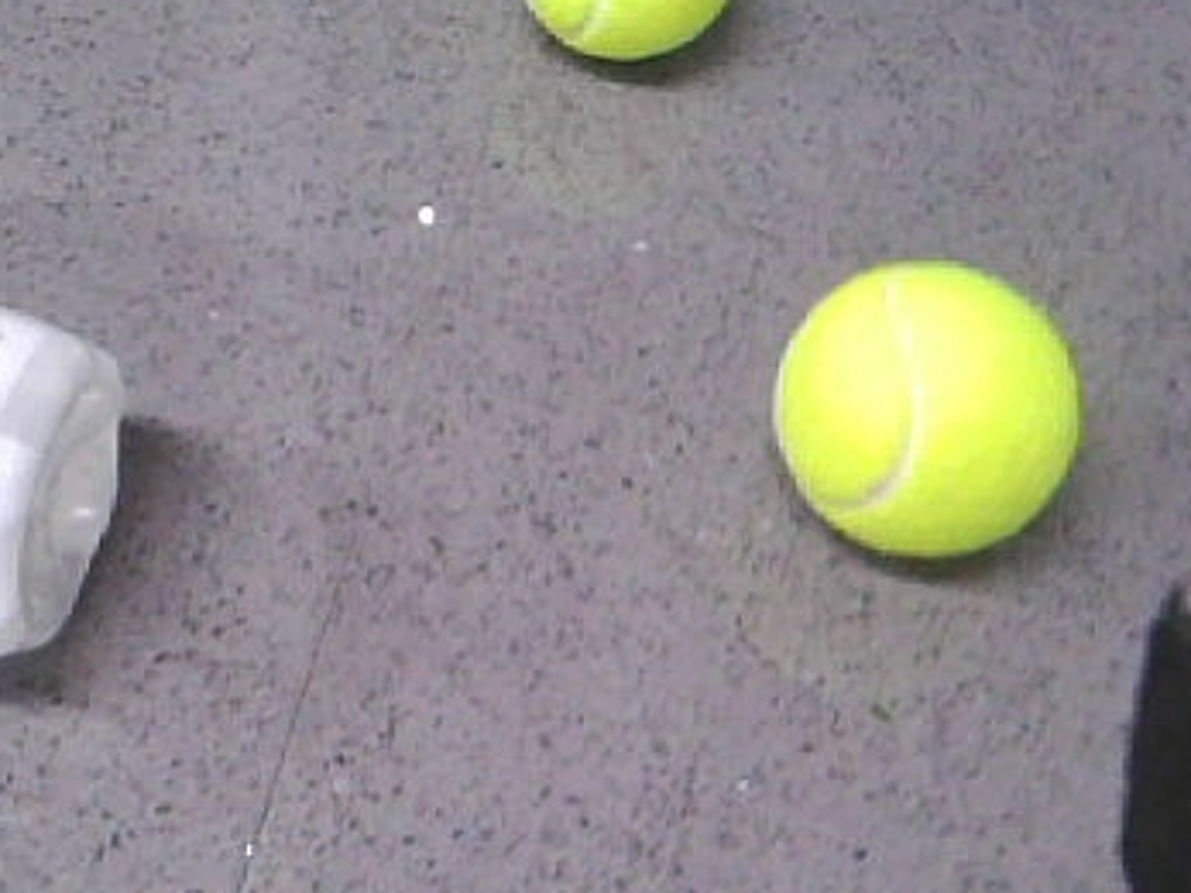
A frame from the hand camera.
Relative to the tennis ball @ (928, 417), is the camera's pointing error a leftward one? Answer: yes
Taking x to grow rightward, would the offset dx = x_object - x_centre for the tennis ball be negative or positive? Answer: positive
